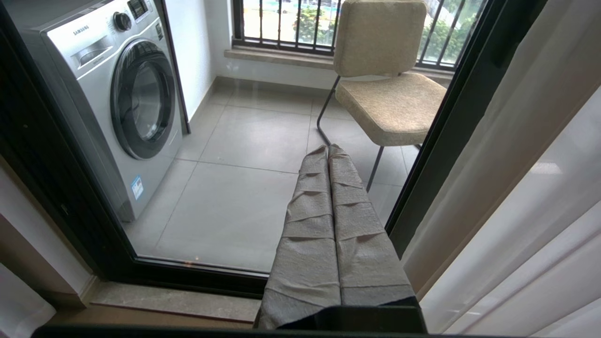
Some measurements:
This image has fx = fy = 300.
[request] Depth check: which is nearer the camera, the surface at (x=77, y=313) or the surface at (x=33, y=190)?
[reply] the surface at (x=33, y=190)
[request] Depth estimate for the surface at (x=77, y=177), please. (in centimetres) A rough figure will do.
[reply] 81 cm
[request] Which of the surface at (x=74, y=22) or the surface at (x=210, y=287) is the shorter distance from the camera?
[reply] the surface at (x=74, y=22)
[request] Can you tell if the surface at (x=125, y=55) is more than 40 cm away from the camera?
[reply] yes
[request] If I'm looking through this camera, how far away is the surface at (x=61, y=48) in centimetres? A rough figure will do.
[reply] 80 cm
